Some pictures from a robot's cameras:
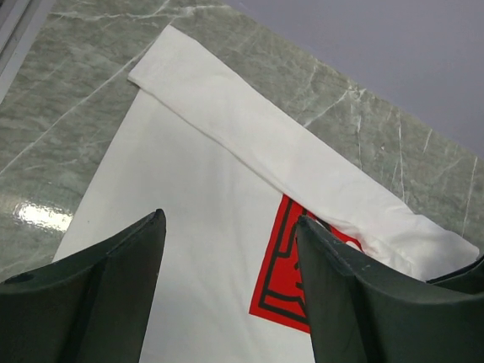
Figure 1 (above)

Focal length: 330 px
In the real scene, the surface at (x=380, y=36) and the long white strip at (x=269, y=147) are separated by 0.23 m, point to point.
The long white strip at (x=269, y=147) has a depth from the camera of 0.44 m.
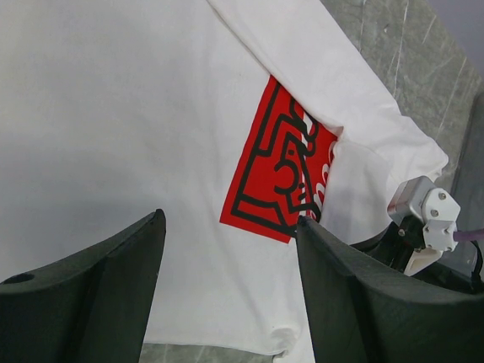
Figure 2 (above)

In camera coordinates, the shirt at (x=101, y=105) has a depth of 0.24 m.
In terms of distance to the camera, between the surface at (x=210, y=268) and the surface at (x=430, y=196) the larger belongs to the surface at (x=210, y=268).
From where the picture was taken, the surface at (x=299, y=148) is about 0.37 m away.
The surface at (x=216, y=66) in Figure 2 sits 0.29 m from the camera.
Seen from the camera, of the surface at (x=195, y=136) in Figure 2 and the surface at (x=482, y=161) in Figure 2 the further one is the surface at (x=482, y=161) in Figure 2.
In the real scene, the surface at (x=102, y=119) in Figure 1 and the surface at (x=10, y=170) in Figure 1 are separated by 0.10 m, point to point.
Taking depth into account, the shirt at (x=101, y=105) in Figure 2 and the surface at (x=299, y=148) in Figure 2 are 0.21 m apart.
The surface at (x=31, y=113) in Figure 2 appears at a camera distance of 0.21 m.
